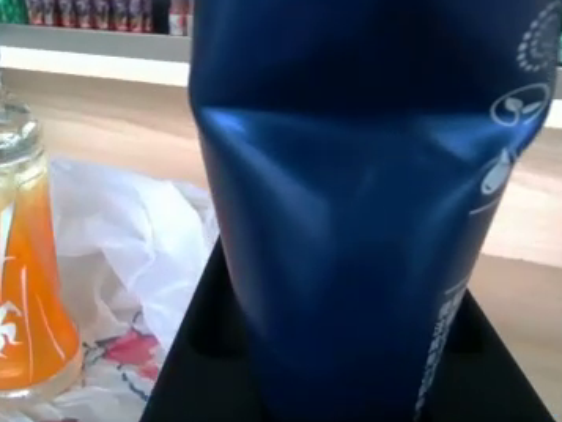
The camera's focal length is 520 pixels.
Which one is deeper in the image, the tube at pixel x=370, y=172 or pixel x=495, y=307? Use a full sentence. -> Of pixel x=495, y=307 and the tube at pixel x=370, y=172, the more distant from the viewpoint is pixel x=495, y=307.
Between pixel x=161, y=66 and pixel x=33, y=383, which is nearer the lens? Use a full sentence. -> Checking pixel x=33, y=383 against pixel x=161, y=66, the one with less depth is pixel x=33, y=383.
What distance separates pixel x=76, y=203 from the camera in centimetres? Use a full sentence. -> Along the camera's viewing axis, pixel x=76, y=203 is 39.8 cm out.
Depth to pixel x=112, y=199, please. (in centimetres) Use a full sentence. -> In camera coordinates, pixel x=112, y=199 has a depth of 40.8 cm.
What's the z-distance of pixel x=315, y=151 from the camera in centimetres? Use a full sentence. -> Pixel x=315, y=151 is at a depth of 4.7 cm.
